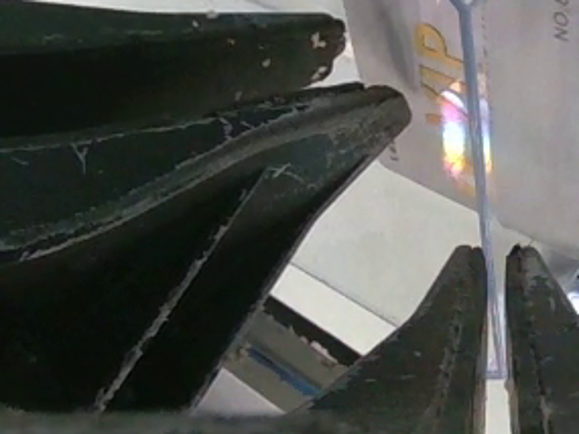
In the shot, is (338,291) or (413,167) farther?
(338,291)

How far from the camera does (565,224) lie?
0.168 metres

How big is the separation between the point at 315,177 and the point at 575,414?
0.097m

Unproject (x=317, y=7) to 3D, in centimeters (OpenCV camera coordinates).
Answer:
(0.8, -5.6, 23.7)

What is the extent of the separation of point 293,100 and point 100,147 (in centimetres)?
3.6

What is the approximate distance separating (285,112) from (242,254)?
3.0 cm

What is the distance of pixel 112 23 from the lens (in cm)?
15.6

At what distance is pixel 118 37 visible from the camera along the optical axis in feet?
0.501

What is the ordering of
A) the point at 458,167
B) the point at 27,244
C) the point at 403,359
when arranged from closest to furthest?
the point at 403,359 → the point at 27,244 → the point at 458,167

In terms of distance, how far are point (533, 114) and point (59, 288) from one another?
0.268ft

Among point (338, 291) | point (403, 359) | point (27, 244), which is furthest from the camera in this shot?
point (338, 291)

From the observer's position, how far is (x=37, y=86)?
0.148 meters

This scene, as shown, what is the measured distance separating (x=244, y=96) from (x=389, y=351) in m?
0.088

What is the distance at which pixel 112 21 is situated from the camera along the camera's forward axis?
6.16 inches

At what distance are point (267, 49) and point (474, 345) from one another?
88 millimetres

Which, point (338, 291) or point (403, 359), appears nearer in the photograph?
point (403, 359)

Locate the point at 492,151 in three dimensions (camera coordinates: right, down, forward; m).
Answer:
(0.038, -0.012, 0.160)

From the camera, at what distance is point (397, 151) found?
19.2 cm

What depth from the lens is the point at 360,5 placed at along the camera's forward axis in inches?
6.41

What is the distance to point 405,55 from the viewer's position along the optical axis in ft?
0.536

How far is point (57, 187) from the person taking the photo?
12.5 cm

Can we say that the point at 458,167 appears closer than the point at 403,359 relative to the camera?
No

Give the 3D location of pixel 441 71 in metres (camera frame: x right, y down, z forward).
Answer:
(0.028, -0.027, 0.158)
